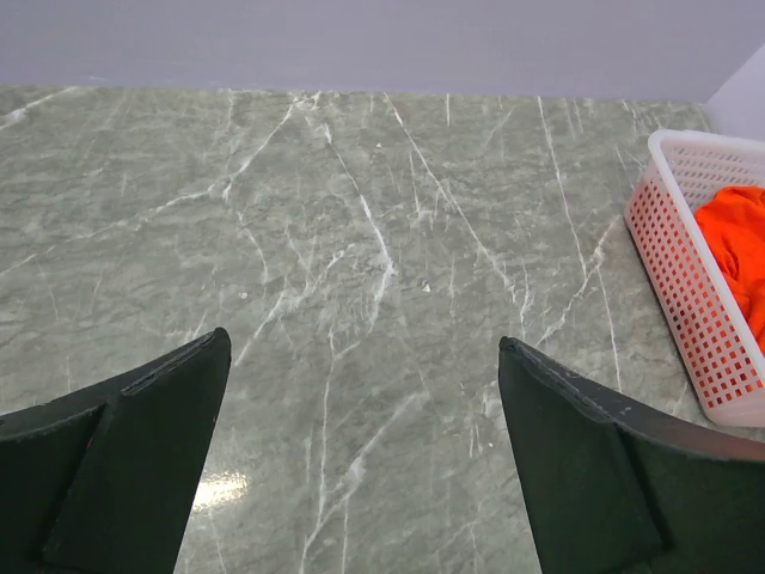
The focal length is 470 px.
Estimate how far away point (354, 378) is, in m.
0.41
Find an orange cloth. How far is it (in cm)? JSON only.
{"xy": [732, 221], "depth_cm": 58.6}
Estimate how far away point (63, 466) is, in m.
0.07
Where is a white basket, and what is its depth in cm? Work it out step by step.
Position in the image: (691, 164)
Endpoints: (695, 132), (695, 389)
Apparent size = 389 − 132 = 257 px
Actual size ≈ 29.1 cm
Distance from the camera = focal length × actual size / apparent size = 470 × 29.1 / 257 = 53.2 cm
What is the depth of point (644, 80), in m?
0.72
